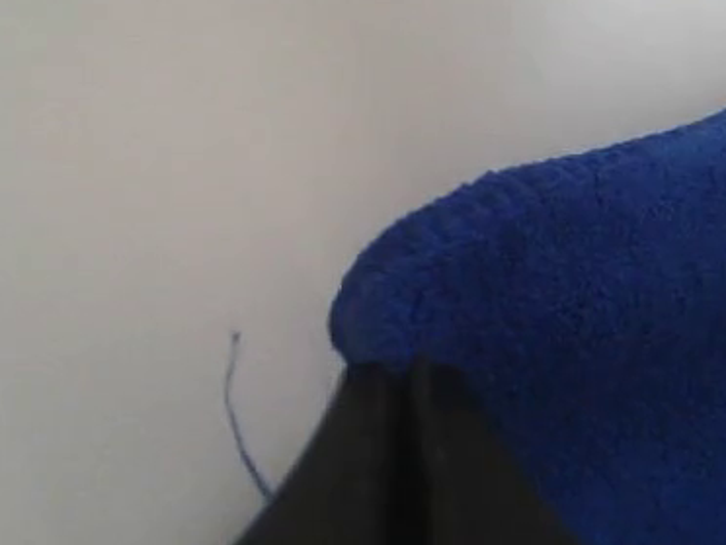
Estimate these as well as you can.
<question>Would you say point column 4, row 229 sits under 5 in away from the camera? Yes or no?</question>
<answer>no</answer>
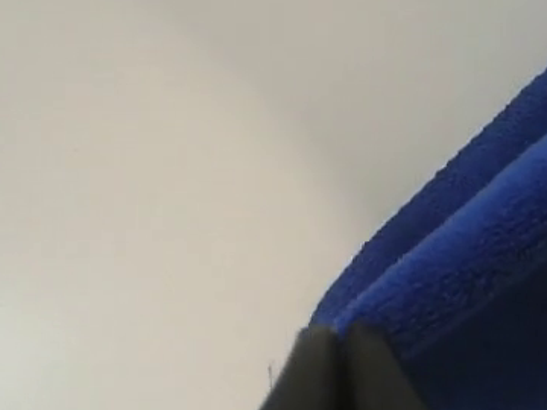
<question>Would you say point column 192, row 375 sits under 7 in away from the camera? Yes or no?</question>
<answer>no</answer>
